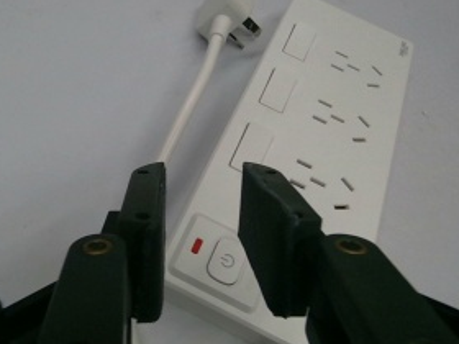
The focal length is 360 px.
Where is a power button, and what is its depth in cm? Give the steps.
Location: (225, 264)
Opposite edges: (212, 254), (241, 268)
Apparent span = sqrt((241 - 212)^2 + (268 - 254)^2) = 32 px
Real span: about 1.3 cm
Depth = focal length * real span / apparent span = 360 * 1.3 / 32 = 14.6 cm
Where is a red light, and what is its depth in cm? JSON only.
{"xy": [199, 241], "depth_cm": 14.8}
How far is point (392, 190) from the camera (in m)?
0.21
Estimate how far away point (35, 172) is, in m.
0.18
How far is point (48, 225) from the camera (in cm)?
16.8
